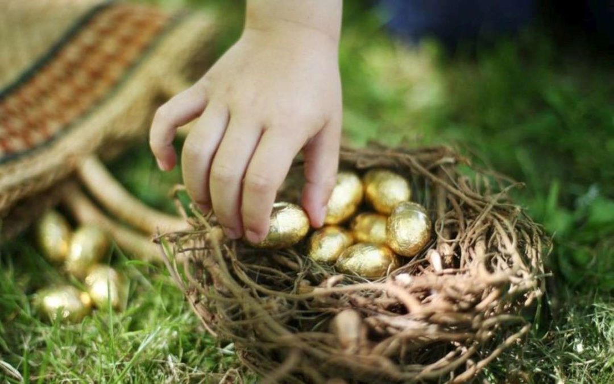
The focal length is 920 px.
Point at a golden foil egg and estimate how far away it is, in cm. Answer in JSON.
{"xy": [367, 260], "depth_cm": 42.6}
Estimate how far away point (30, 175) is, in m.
0.51
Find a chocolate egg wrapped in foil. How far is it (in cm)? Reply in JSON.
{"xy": [285, 227], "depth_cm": 42.9}
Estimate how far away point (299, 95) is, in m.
0.41
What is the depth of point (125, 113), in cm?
57.4
